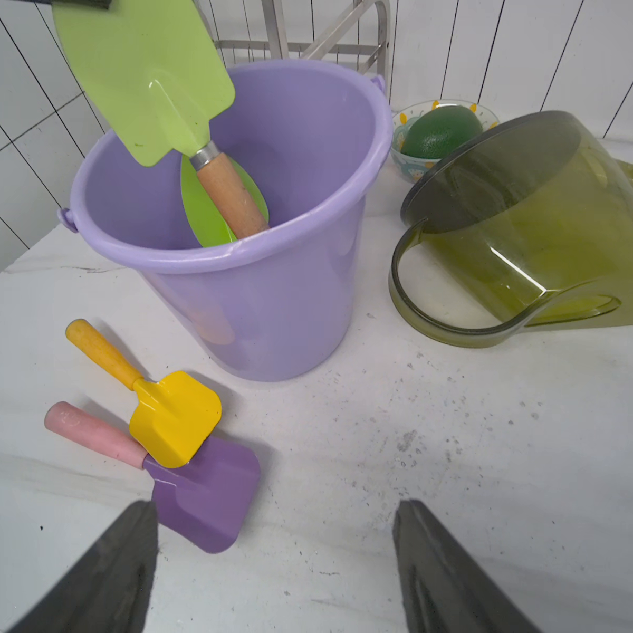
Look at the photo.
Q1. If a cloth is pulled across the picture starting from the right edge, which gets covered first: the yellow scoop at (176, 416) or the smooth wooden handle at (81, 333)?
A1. The yellow scoop.

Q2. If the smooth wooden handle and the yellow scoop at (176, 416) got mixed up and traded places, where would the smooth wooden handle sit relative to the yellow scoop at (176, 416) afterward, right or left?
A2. Right.

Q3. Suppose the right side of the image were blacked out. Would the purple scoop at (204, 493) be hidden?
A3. No.

